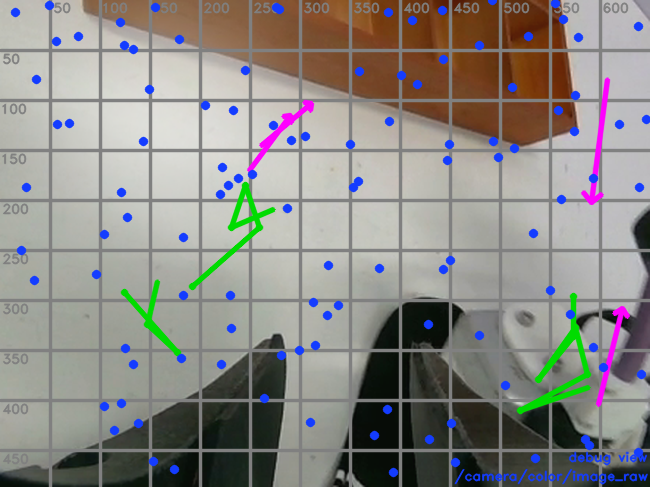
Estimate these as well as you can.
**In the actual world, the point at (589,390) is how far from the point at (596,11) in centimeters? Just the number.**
59.9

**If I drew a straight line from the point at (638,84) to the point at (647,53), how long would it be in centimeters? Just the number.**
7.7

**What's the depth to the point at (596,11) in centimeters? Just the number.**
63.1

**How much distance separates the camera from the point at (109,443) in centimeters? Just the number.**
8.4

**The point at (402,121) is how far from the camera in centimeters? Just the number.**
37.2

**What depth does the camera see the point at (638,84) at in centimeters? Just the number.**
68.8

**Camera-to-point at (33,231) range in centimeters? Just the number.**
22.0

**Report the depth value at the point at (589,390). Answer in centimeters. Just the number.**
16.4

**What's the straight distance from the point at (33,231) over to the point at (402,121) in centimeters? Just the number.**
23.1

